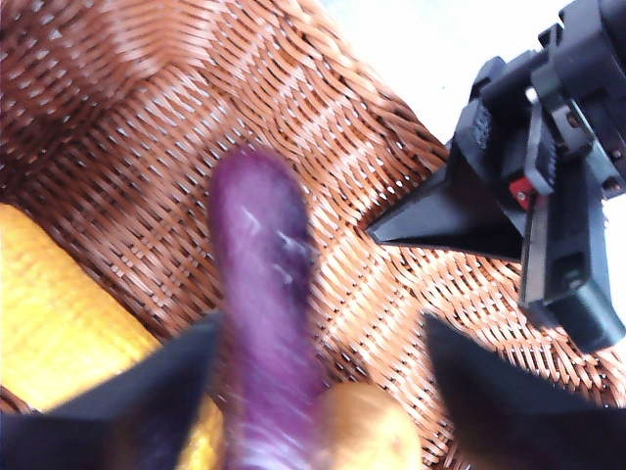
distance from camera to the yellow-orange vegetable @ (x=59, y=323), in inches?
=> 6.7 inches
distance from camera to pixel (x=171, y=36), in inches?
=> 8.2 inches
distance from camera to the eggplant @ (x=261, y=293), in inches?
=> 5.0 inches
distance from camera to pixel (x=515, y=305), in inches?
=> 9.4 inches
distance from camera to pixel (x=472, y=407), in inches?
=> 3.1 inches
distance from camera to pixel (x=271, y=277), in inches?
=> 5.1 inches
